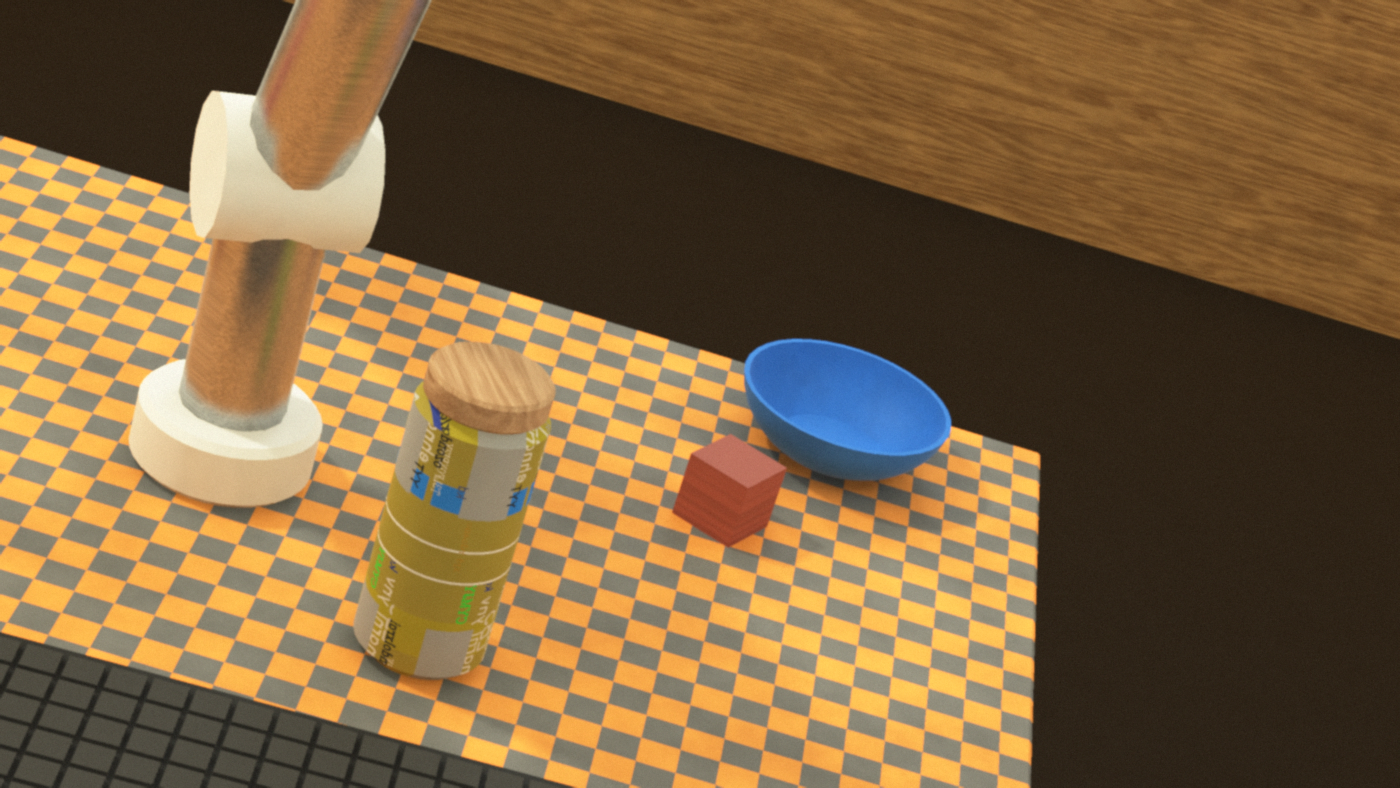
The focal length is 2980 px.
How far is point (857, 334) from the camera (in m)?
3.90
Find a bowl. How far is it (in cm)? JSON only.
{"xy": [843, 409], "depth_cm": 172.3}
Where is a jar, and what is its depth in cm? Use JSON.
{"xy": [454, 510], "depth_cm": 134.0}
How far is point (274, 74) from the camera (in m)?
1.36
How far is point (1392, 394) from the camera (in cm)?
420.5
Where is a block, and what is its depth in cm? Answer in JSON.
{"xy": [729, 490], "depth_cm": 156.0}
